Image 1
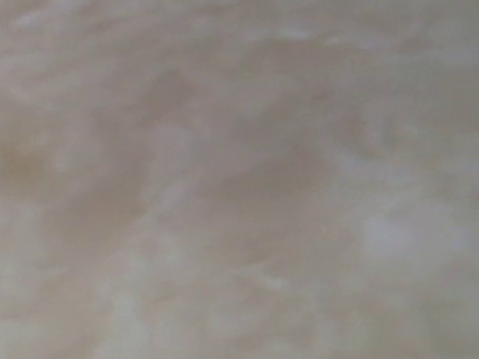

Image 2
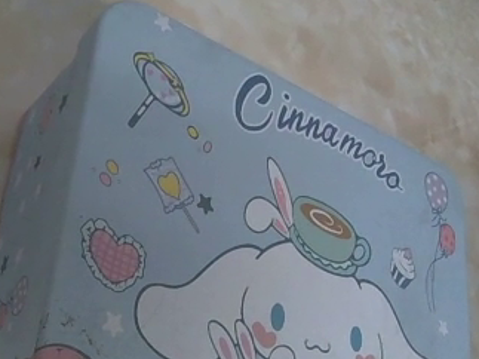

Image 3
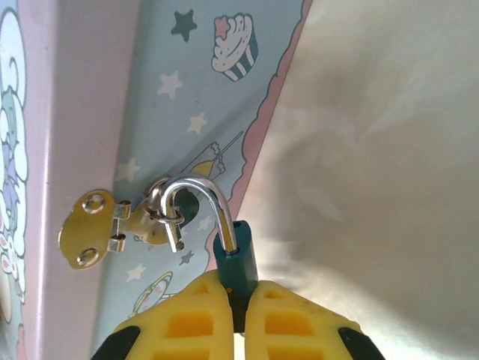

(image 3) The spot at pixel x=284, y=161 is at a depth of 11 cm.
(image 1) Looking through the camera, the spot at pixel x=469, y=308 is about 25 cm away.
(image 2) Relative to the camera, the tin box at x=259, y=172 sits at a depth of 19 cm.
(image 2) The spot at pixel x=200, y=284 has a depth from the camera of 16 cm.
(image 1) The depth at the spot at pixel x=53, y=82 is 32 cm.
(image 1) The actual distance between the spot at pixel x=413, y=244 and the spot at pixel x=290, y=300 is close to 5 cm.
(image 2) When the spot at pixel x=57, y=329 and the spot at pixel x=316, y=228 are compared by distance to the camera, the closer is the spot at pixel x=57, y=329.
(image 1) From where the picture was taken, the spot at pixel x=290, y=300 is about 26 cm away.
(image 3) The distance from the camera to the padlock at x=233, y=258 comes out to 8 cm.
